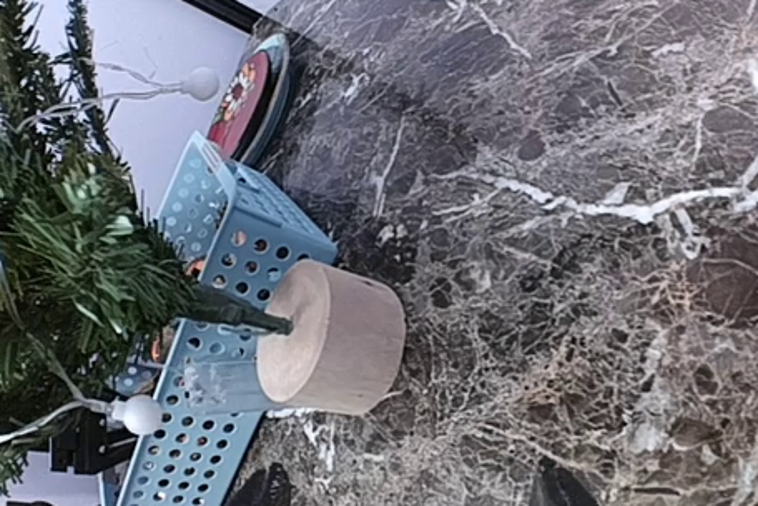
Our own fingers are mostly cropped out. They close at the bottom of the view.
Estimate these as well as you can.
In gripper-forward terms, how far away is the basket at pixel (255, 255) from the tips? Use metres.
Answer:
0.22 m
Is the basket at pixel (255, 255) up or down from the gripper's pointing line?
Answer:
down
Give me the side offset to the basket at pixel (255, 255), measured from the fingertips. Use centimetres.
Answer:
left by 9 cm
